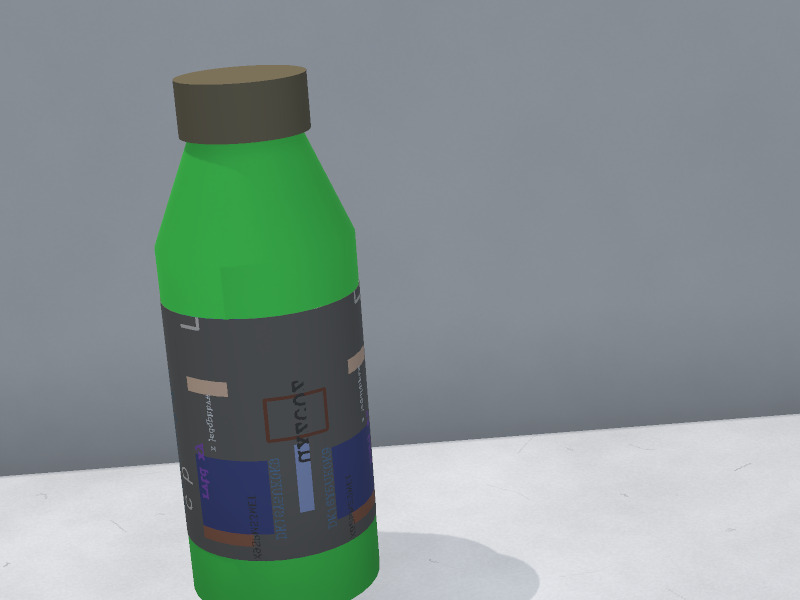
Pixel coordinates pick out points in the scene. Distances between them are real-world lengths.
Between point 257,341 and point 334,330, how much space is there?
0.018 metres

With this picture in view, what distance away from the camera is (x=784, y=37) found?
401mm

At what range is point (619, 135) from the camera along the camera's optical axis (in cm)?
40.7

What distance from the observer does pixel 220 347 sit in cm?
30.6

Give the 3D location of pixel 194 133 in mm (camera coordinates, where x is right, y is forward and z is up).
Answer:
(-45, 303, 36)

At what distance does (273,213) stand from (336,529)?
0.251ft

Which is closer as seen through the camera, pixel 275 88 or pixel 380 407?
pixel 275 88

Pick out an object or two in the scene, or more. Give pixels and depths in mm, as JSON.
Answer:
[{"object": "bottle", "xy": [265, 347], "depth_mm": 305}]

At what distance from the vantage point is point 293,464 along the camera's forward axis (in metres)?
0.314

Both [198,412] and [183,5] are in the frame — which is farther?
[183,5]

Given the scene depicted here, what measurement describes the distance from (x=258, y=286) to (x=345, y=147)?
0.112 metres

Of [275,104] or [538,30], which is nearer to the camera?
[275,104]

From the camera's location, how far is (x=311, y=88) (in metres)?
0.399

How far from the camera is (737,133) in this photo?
1.342 feet

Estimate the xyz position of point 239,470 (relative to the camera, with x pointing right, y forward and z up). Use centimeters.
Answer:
(-3.6, 31.4, -3.9)

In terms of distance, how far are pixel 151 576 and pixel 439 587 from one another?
73mm

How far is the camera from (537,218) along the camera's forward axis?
413mm

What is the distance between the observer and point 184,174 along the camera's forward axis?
309 millimetres
